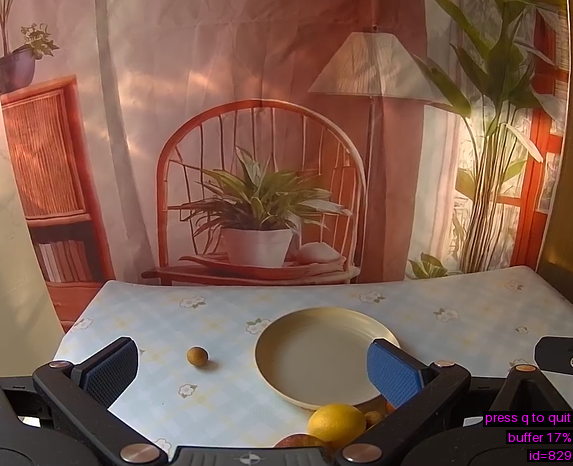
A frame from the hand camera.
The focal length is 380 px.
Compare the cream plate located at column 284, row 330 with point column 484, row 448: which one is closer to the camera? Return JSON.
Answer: {"estimate": "point column 484, row 448"}
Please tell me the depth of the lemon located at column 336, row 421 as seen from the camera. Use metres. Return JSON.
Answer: {"estimate_m": 0.354}
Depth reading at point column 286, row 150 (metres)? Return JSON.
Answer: {"estimate_m": 0.684}
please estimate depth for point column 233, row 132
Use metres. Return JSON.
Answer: {"estimate_m": 0.663}
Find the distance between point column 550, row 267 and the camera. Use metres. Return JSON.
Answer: {"estimate_m": 0.809}
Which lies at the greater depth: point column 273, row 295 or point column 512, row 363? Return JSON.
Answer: {"estimate": "point column 273, row 295"}
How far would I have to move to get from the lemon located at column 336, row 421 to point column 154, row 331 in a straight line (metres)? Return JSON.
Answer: {"estimate_m": 0.335}
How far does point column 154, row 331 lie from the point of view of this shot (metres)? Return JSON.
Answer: {"estimate_m": 0.559}
